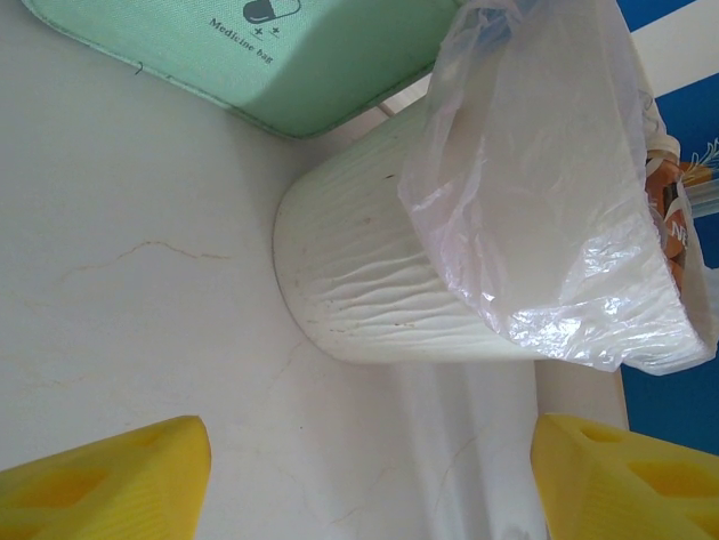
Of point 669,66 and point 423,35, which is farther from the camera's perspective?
point 669,66

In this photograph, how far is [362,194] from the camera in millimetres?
324

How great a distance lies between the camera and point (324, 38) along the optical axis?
12.93 inches

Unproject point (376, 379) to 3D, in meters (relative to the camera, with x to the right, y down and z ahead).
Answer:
(0.018, 0.119, 0.487)

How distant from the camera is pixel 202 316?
1.161 ft

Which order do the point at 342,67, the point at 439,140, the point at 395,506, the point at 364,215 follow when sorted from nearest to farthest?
the point at 439,140 < the point at 364,215 < the point at 342,67 < the point at 395,506

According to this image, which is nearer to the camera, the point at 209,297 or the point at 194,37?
the point at 194,37

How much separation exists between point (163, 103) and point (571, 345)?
1.155 feet

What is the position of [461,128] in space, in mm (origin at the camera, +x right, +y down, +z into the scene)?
(56, -77, 245)

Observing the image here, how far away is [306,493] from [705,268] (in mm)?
392

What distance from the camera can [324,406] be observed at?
42.5cm

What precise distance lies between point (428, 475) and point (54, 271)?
1.415 feet

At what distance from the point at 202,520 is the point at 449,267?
25.4 centimetres

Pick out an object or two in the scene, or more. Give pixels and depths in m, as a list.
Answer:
- white liner bag (544, 203): 0.211 m

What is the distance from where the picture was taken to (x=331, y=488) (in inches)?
16.13

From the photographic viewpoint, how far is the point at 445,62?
10.57 inches

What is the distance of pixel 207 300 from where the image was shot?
0.360 meters

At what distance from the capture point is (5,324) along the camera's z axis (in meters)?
0.261
